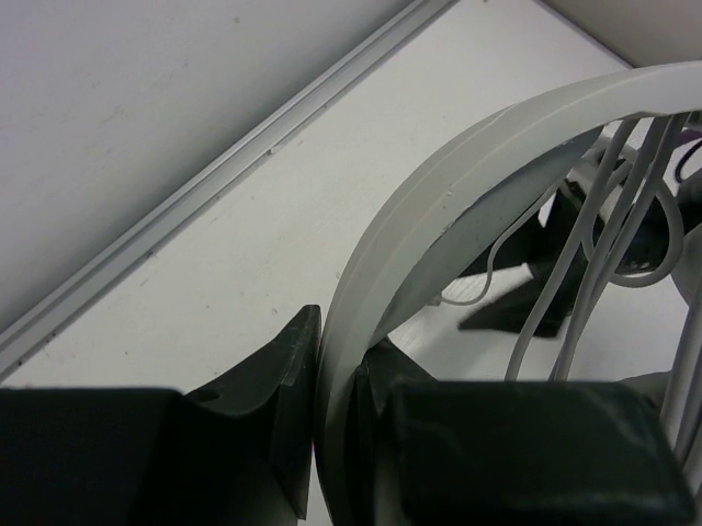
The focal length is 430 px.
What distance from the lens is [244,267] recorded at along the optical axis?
1.751ft

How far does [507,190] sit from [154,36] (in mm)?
444

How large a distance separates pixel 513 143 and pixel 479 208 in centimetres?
1.9

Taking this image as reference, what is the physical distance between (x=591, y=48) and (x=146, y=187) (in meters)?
0.689

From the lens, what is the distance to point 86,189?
1.587ft

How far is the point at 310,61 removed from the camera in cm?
62.3

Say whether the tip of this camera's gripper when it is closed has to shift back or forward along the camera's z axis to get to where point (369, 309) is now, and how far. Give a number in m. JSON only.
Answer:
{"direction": "back", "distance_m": 0.055}

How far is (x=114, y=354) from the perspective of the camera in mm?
498

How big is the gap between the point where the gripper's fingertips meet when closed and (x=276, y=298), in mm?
386

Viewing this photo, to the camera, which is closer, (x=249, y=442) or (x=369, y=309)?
(x=249, y=442)

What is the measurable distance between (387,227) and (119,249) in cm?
55.1

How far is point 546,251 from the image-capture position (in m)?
0.340

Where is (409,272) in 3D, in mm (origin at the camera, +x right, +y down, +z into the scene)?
(13, 1, 101)

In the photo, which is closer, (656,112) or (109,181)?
(656,112)

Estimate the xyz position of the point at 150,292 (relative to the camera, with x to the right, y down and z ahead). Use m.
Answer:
(-0.248, 0.028, 0.520)

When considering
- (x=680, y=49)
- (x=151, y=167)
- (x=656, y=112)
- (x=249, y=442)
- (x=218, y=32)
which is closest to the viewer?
(x=249, y=442)

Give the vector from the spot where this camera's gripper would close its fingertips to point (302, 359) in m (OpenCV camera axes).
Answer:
(-0.006, 0.004, -0.053)

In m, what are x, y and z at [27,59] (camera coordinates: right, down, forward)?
(-0.269, -0.172, 0.349)

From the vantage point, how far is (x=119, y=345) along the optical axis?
0.501 m

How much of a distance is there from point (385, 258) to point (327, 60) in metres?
0.638

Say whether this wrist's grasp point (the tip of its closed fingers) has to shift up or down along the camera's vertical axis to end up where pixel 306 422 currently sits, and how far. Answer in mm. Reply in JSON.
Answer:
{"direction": "down", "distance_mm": 18}

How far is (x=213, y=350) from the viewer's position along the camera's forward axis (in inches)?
19.87

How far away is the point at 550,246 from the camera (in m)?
0.335

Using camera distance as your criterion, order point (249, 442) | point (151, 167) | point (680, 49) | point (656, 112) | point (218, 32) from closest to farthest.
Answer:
1. point (249, 442)
2. point (656, 112)
3. point (218, 32)
4. point (151, 167)
5. point (680, 49)

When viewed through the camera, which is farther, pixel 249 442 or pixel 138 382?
pixel 138 382

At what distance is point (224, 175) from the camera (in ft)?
1.920

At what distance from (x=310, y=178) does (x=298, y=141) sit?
0.190 feet
